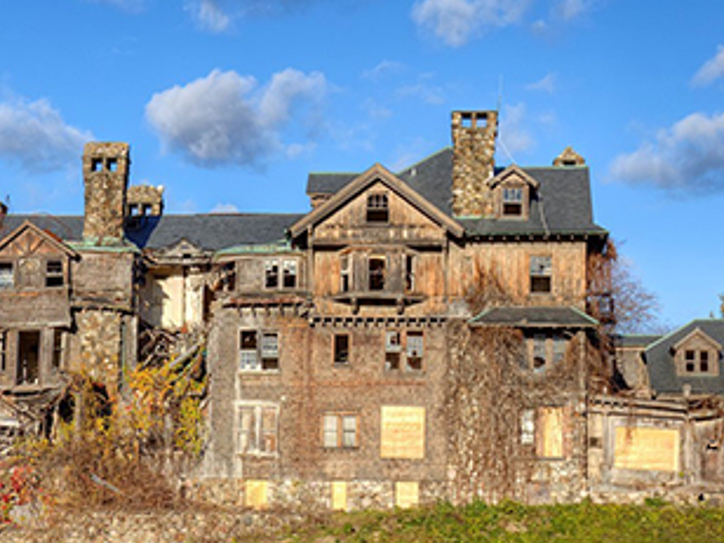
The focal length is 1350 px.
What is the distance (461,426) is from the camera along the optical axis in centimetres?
5047

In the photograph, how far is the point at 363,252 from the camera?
5189 cm

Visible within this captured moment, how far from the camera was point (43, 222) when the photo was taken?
57863mm

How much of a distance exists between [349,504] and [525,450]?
267 inches

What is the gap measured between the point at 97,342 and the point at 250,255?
6.94 meters

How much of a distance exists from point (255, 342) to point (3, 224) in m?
13.6

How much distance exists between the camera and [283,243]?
5397 cm

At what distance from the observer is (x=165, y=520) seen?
44.4 m

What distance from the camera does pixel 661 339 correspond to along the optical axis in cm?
6150

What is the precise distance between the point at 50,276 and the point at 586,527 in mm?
23046

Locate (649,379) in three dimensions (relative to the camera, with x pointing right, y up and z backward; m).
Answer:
(12.38, -4.70, -59.33)

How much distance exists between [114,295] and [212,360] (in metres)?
4.89

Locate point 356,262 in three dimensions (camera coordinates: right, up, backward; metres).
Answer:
(-0.25, 0.34, -51.69)

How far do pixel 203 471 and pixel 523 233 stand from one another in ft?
49.4

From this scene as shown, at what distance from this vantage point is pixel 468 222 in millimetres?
52849

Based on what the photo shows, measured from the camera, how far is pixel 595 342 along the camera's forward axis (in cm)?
5244

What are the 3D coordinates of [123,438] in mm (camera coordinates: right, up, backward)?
(-8902, -6222, -49805)

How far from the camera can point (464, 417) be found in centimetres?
5053
